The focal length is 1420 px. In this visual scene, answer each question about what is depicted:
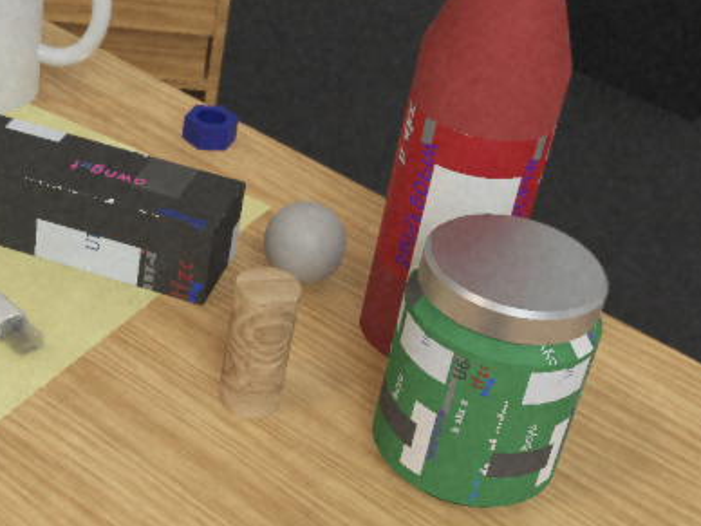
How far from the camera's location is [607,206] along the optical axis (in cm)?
215.2

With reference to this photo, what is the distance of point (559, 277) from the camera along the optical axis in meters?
0.525

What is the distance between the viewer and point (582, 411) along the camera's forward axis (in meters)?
0.619

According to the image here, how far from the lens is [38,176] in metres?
0.623

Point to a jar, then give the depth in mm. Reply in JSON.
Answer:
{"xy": [488, 360], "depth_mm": 510}

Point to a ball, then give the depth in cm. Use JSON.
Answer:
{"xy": [306, 241], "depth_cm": 63.8}

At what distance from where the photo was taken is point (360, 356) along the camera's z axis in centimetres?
62.3

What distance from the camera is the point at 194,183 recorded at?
0.641 meters

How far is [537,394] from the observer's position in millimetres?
519

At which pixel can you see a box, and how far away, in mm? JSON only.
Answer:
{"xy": [38, 190], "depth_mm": 622}

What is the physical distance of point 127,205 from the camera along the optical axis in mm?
615
